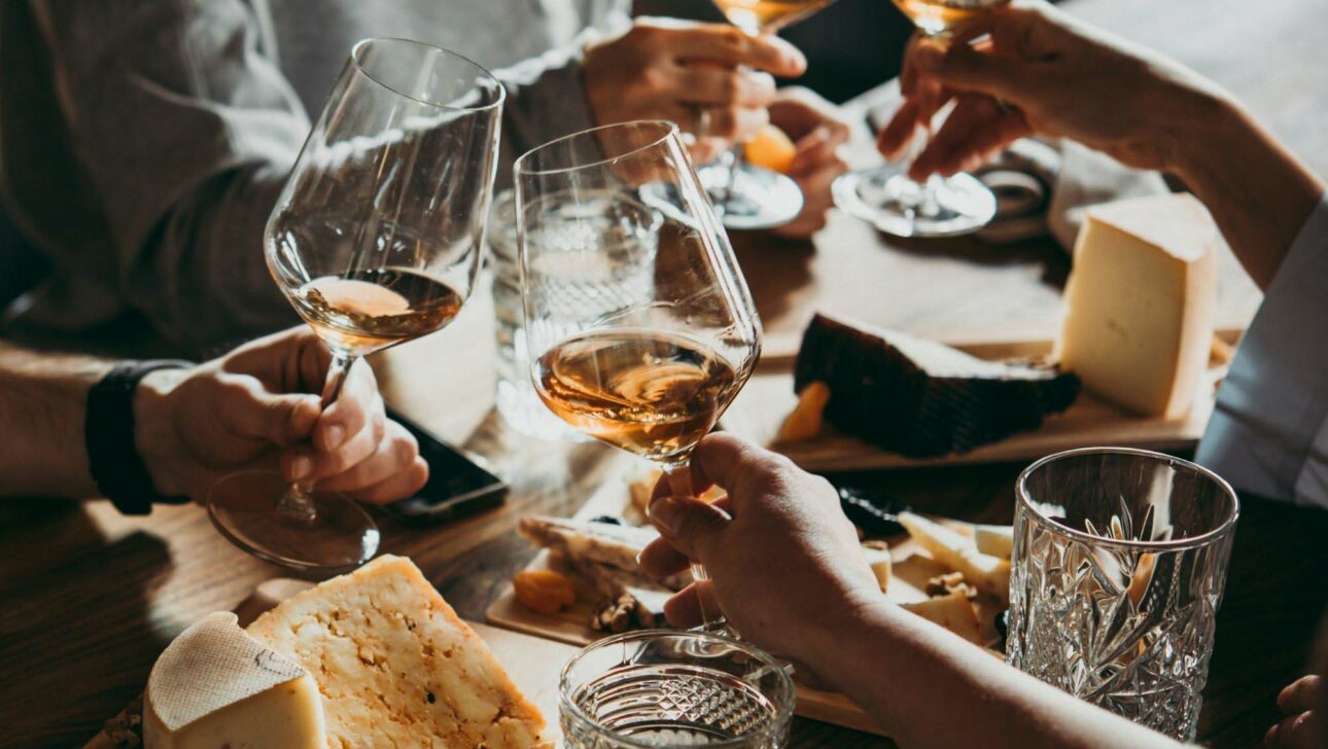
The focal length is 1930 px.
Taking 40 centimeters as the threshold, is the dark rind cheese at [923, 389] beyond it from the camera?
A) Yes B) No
A) Yes
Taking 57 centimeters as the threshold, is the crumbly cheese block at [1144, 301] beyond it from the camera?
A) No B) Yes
B) Yes
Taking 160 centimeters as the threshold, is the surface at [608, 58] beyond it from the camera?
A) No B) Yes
A) No
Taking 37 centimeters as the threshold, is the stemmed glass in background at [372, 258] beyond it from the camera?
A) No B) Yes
B) Yes
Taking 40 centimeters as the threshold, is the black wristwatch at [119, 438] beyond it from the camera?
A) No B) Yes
B) Yes
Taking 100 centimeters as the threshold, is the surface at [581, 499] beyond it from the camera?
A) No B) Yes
A) No
